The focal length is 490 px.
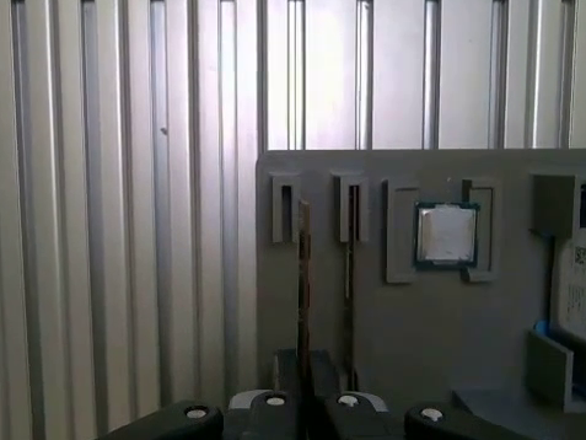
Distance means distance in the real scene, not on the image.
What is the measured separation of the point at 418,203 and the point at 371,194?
0.026 meters

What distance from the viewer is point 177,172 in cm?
28.1

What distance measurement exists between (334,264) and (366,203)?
0.044 metres

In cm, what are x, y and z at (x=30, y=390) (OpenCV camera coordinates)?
(-16.1, 10.4, 28.7)

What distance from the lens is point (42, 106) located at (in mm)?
272

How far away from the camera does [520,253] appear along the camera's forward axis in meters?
0.290

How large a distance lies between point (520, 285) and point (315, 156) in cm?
14.3

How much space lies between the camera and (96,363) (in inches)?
11.35

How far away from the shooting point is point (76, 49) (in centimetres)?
27.0

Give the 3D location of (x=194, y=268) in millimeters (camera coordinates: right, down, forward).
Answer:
(-59, 29, 287)

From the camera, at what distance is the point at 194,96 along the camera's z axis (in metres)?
0.277

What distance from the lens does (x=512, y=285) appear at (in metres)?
0.292

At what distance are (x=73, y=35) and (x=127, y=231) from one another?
117 millimetres

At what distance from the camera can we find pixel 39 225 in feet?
0.912

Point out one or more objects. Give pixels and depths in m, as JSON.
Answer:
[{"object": "square processor chip", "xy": [446, 236], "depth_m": 0.275}, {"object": "grey holder", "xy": [450, 333], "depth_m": 0.293}]
